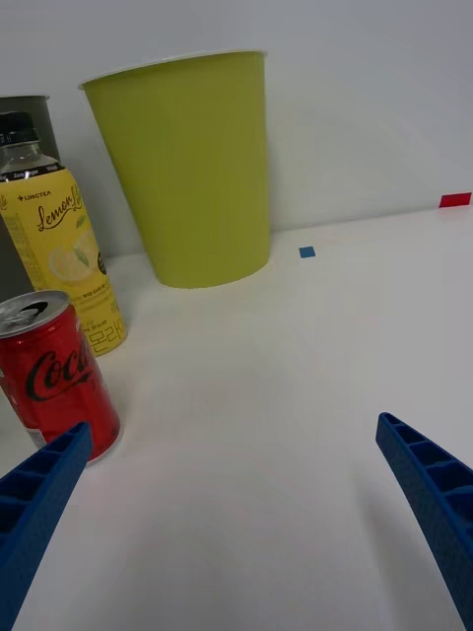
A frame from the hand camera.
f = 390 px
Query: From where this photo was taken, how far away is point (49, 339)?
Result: 0.21 metres
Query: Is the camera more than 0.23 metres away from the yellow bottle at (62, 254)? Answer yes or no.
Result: yes
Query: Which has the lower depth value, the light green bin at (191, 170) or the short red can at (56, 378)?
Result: the short red can
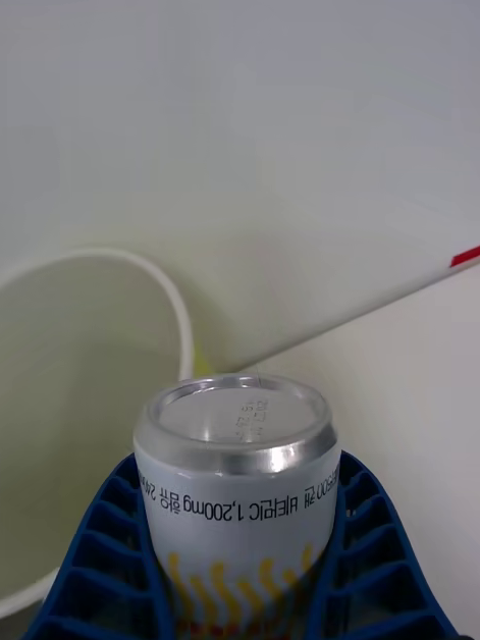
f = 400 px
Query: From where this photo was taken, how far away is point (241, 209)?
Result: 0.29 metres
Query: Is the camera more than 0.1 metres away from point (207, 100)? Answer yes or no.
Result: yes
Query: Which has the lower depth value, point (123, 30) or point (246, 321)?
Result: point (123, 30)
